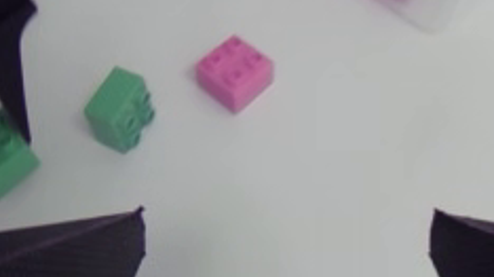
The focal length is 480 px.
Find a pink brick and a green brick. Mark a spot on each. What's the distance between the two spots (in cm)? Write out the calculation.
Pink brick: pixel (235, 72), depth ≈ 25.8 cm
Green brick: pixel (1, 157), depth ≈ 19.7 cm
Gap in the image plane ≈ 11.5 cm
Depth gap = 25.8 - 19.7 = 6.1 cm
Total distance = √(gap in the image plane² + depth gap²) = √(11.5² + 6.1²) = 13.0 cm
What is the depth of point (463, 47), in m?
0.313
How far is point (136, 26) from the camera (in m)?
0.300
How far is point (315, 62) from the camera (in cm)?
29.4
